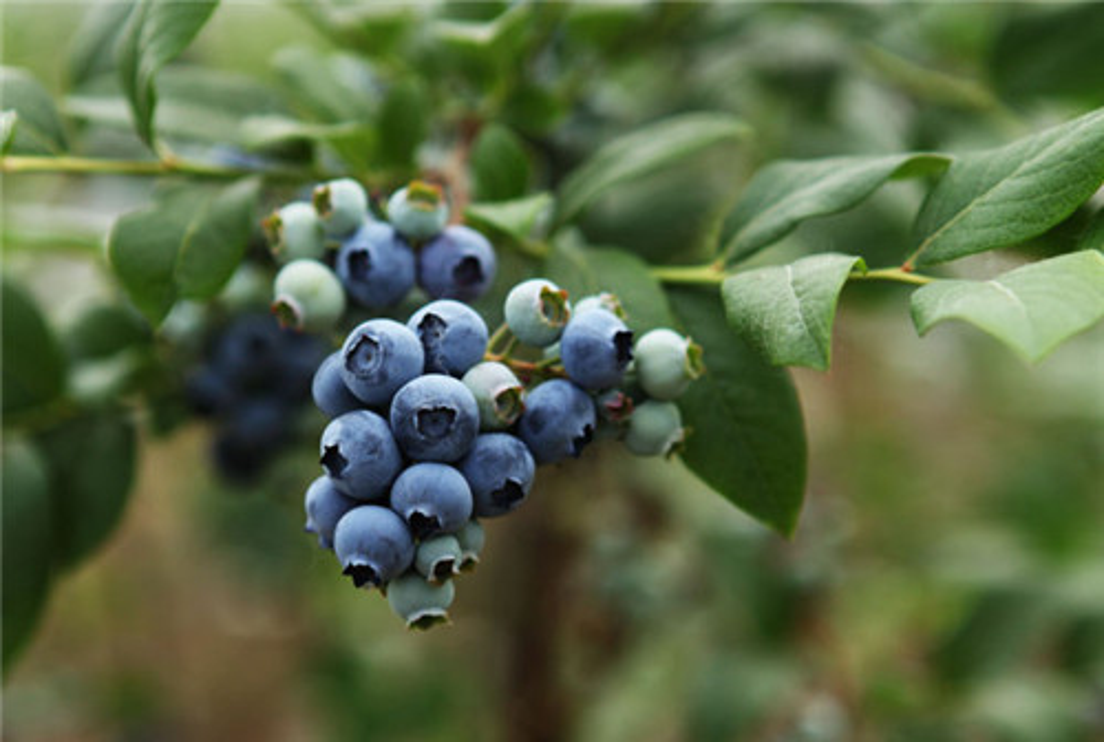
Query: From end to end, how long is the blueberry cluster at x=473, y=429?
Result: 0.064 meters
Query: Is the blueberry at x=361, y=456's width bigger than 0.031 meters? (yes/no)
Result: No
Query: the pale green unripe fruit at x=308, y=297, width
Result: 0.013 meters
